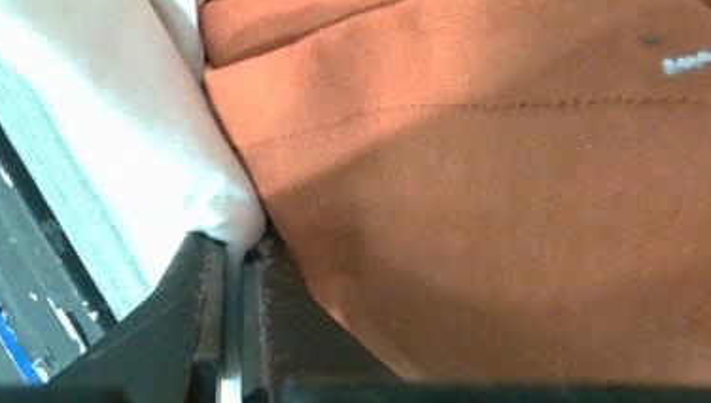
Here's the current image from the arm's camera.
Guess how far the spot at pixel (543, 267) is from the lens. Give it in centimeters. Its depth is about 11.1 centimeters.
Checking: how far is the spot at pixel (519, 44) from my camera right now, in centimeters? Somewhere near 10.0 centimeters.
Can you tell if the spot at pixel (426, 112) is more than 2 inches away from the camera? yep
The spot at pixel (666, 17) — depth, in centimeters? It's roughly 8.8 centimeters from the lens.
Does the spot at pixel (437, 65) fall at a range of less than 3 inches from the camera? nope
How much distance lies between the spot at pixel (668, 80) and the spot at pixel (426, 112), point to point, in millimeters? 32 millimeters or so.
